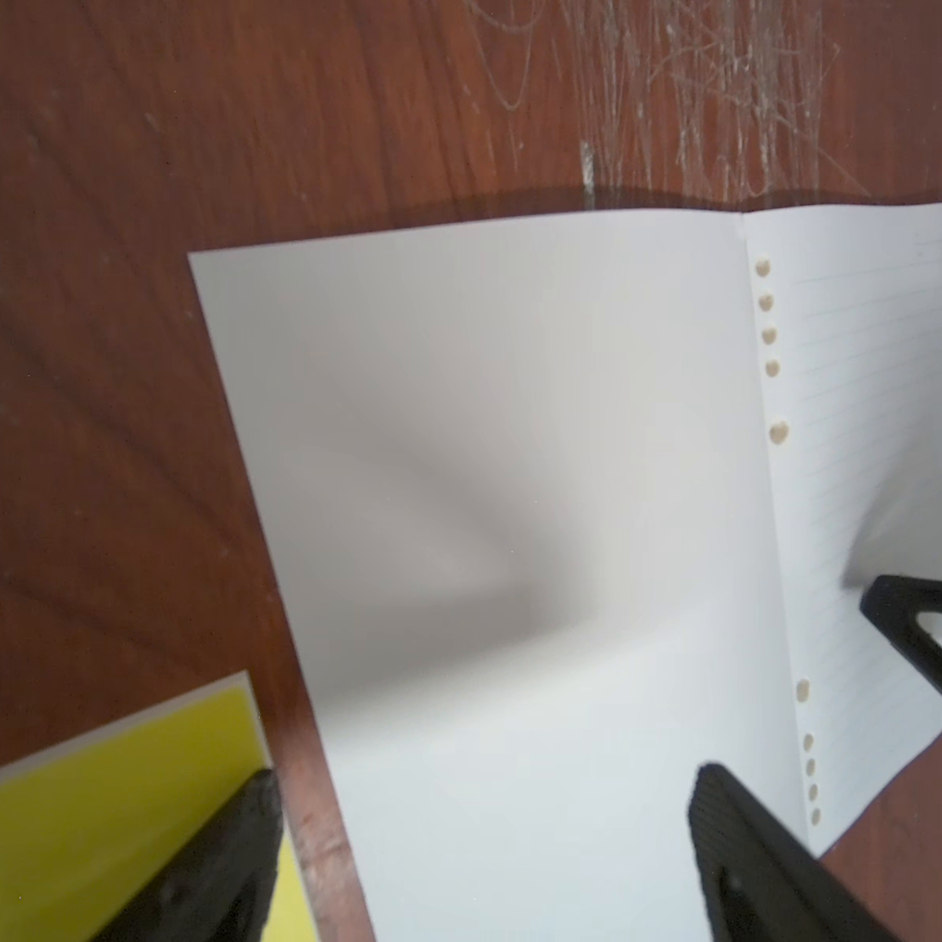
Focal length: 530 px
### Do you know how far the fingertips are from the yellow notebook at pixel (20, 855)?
About 7.5 cm from the yellow notebook.

